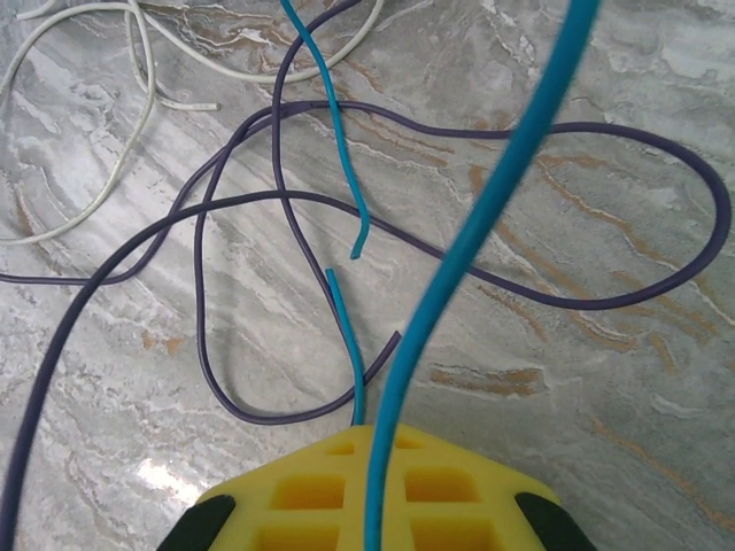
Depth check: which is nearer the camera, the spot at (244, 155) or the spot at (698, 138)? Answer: the spot at (698, 138)
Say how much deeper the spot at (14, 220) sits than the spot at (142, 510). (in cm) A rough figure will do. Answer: 3 centimetres
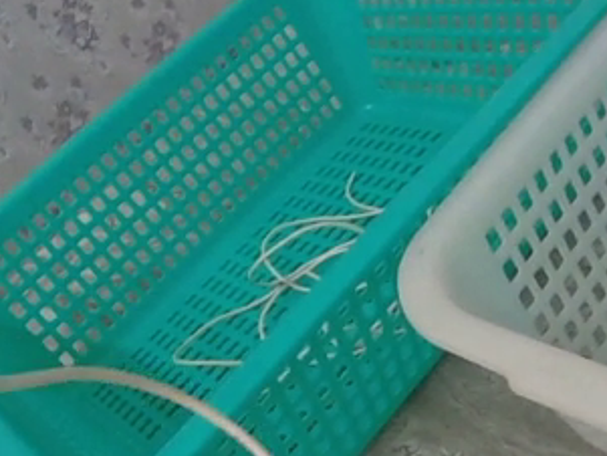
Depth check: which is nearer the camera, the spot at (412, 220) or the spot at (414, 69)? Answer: the spot at (412, 220)
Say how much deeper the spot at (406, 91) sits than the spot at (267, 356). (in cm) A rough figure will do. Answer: 28 centimetres
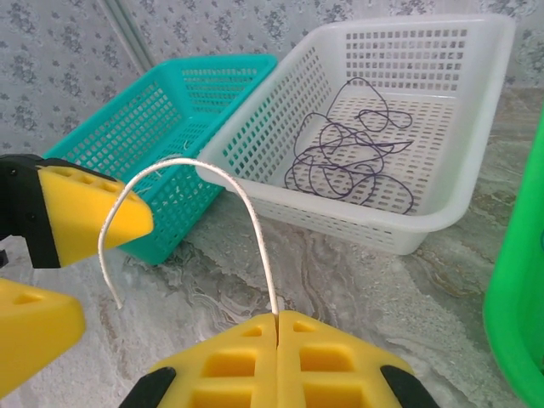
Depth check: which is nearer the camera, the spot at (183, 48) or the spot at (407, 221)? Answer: the spot at (407, 221)
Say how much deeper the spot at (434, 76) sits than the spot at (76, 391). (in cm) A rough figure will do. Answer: 13 centimetres
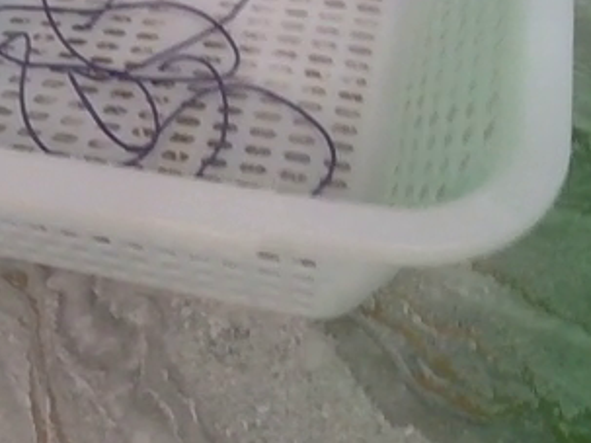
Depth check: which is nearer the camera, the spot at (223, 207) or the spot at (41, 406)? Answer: the spot at (223, 207)
